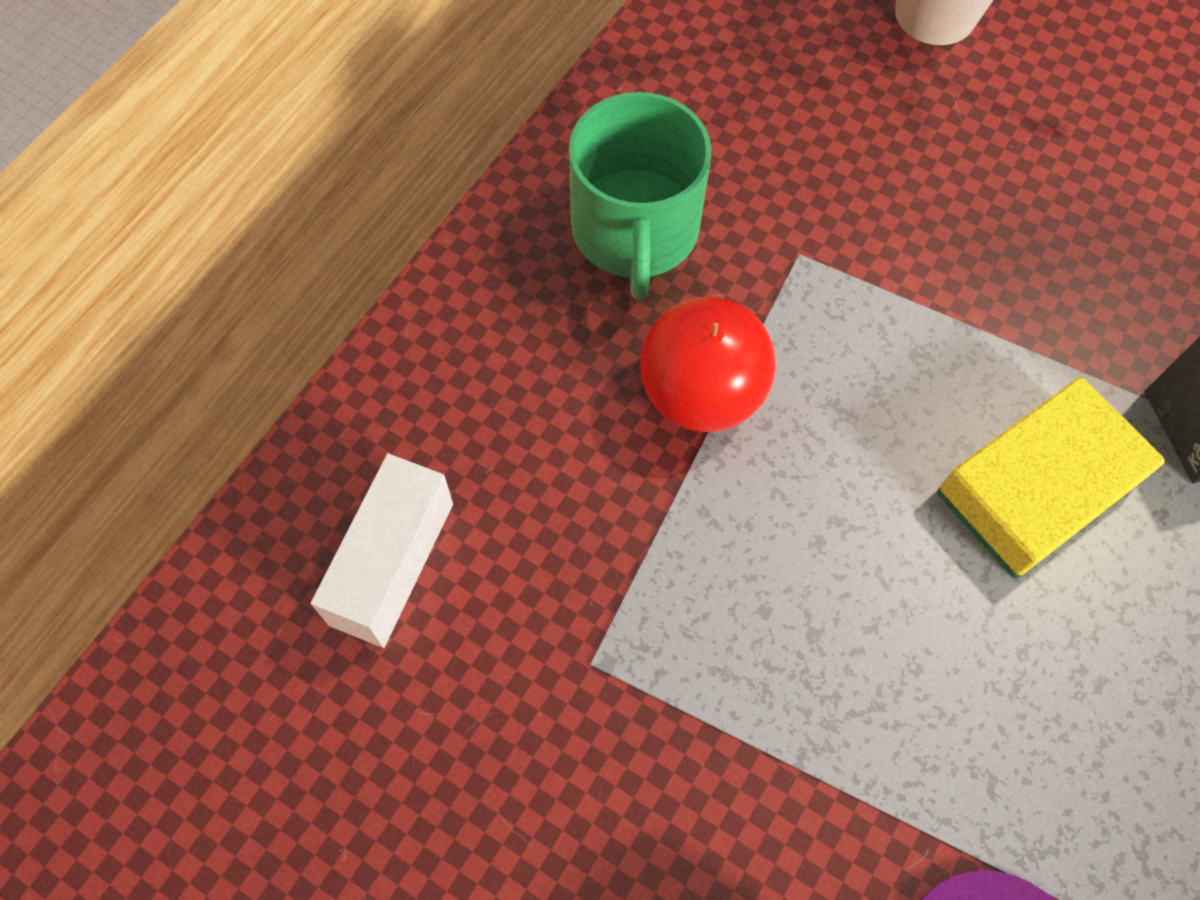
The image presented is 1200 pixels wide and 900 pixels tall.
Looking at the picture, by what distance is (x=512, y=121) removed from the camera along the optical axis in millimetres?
1108

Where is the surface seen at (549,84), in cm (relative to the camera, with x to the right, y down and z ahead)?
(-5.1, -36.9, 113.9)

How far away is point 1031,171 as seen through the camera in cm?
75.8

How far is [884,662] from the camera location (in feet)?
2.04

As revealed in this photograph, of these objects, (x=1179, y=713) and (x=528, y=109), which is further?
(x=528, y=109)

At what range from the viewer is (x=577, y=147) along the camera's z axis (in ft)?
2.25

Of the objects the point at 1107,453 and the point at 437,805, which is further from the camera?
the point at 1107,453

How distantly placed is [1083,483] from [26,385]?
62.8 cm

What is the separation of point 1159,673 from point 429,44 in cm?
68.8

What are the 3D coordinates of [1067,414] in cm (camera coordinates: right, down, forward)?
(26.7, -2.0, 64.5)

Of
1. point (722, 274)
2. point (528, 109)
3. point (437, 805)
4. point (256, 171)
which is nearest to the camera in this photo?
point (437, 805)

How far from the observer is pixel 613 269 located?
717 millimetres

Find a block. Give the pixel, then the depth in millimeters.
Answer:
[384, 551], 599 millimeters

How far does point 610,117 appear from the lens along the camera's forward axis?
2.283 ft

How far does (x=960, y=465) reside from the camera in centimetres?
63.3

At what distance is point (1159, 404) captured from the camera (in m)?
0.68

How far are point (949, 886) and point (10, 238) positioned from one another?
60.8cm

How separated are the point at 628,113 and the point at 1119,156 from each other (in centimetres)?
34.0

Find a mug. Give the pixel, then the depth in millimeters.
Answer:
(638, 168), 748 millimeters
